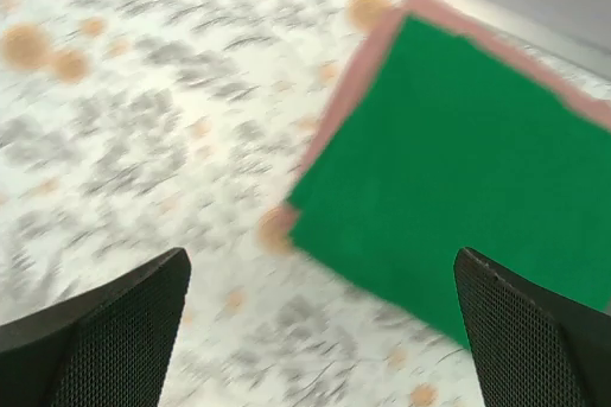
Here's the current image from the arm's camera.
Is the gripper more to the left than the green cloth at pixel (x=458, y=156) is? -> Yep.
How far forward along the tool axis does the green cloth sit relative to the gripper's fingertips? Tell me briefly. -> 6.5 inches in the pointing direction.
